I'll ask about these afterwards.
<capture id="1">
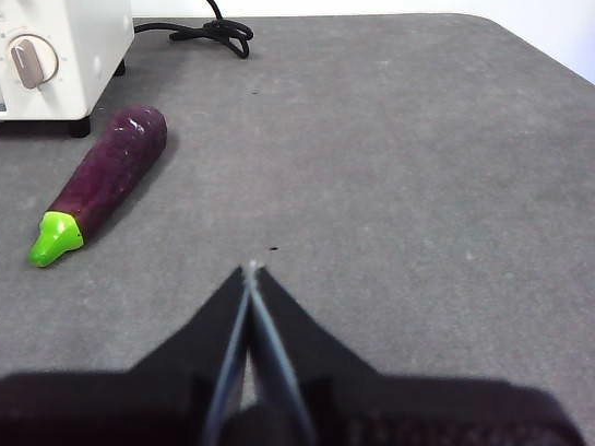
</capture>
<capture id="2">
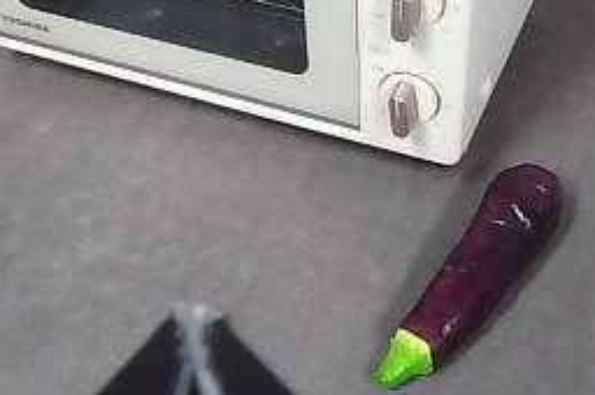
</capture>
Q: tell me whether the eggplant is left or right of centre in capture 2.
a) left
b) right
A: b) right
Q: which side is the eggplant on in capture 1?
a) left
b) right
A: a) left
